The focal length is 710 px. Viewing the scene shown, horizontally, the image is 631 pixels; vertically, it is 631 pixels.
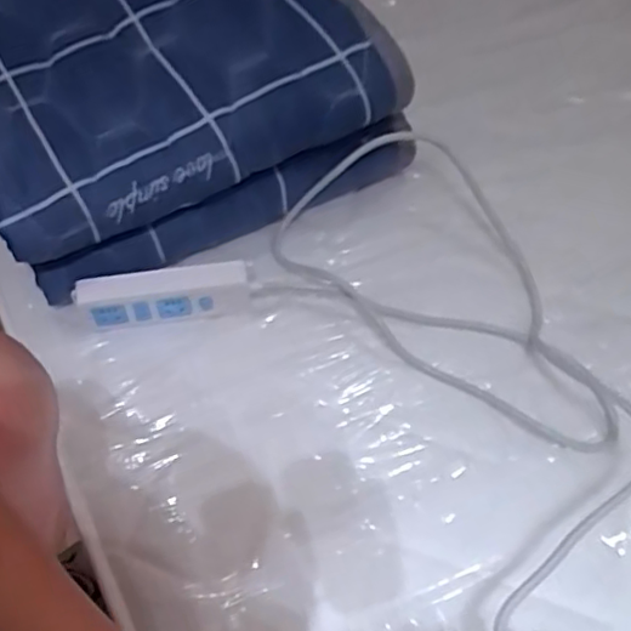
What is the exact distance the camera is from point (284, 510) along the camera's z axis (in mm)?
617

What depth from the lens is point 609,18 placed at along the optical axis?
3.190ft

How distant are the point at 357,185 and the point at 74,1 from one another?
0.34 metres

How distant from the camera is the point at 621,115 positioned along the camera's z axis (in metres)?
0.90

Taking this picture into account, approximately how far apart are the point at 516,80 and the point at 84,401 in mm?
626

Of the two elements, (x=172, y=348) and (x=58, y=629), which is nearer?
(x=58, y=629)

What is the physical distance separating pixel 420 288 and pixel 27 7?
480mm

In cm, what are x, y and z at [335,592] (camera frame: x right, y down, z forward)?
(1.6, 23.7, 58.2)

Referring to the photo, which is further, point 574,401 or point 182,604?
point 574,401

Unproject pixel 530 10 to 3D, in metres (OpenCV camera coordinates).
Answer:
(0.254, -0.366, 0.974)

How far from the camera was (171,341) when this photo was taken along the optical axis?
701 millimetres

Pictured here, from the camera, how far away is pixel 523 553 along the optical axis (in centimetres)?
60.2

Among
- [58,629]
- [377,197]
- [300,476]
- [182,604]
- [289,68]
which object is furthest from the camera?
[377,197]

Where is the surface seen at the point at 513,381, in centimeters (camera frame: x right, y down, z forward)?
(18.2, 6.7, 69.6)

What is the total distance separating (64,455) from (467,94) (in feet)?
2.02

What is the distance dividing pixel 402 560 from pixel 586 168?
1.637 feet

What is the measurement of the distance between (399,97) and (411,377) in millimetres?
273

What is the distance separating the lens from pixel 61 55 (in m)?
0.69

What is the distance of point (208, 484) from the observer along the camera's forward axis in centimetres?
62.2

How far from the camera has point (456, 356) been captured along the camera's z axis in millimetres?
712

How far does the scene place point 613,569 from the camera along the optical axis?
1.993ft

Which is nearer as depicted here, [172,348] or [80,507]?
[80,507]

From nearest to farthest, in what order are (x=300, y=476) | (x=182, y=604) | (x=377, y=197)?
1. (x=182, y=604)
2. (x=300, y=476)
3. (x=377, y=197)
